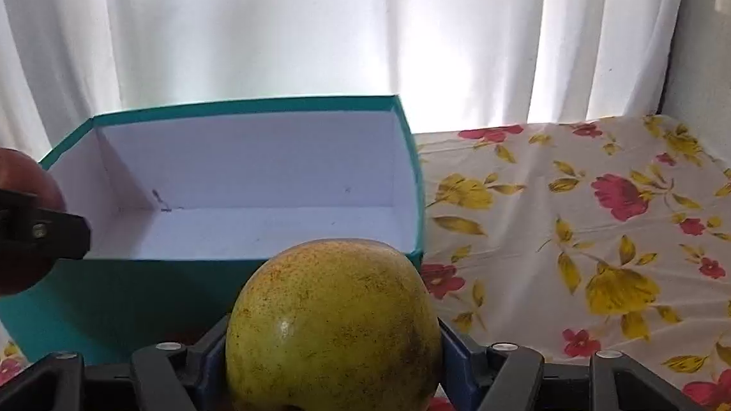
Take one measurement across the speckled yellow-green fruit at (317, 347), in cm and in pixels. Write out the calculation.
True size ≈ 5.0 cm
Edge pixels: (226, 347), (440, 347)
Apparent size = 440 - 226 = 214 px
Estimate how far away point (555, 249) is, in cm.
37.6
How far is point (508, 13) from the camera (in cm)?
48.6
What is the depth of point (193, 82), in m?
0.506
